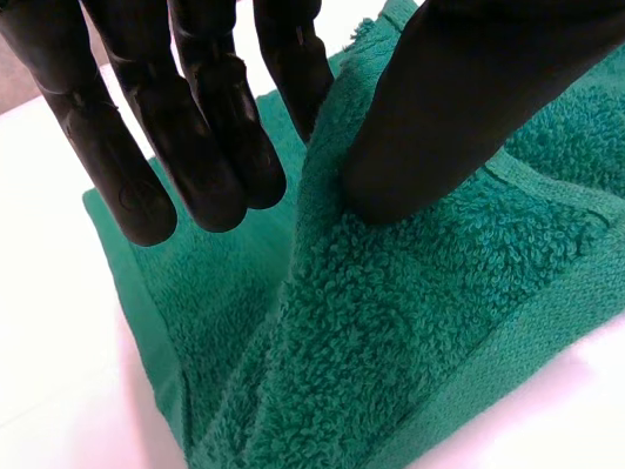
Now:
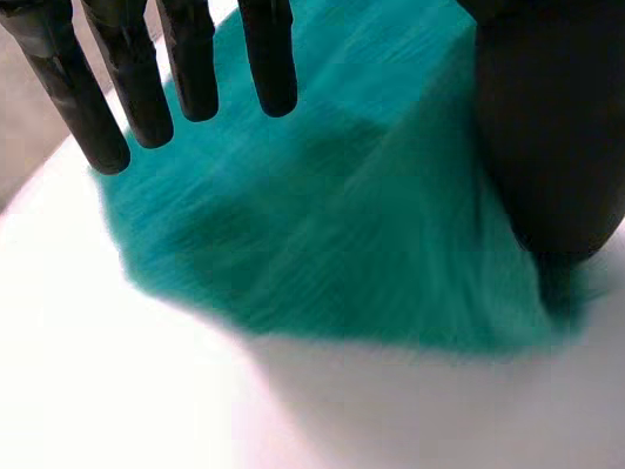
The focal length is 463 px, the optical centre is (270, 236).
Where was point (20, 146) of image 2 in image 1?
out of view
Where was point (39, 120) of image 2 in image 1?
[0, 77]
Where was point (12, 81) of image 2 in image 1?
out of view
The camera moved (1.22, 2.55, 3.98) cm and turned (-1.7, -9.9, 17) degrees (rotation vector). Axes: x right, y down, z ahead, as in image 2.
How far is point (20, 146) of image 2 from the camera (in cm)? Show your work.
In image 1: out of view, so can't triangulate
Depth ≈ 61.2 cm
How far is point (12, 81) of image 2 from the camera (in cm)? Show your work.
In image 1: out of view, so can't triangulate
Depth ≈ 57.7 cm
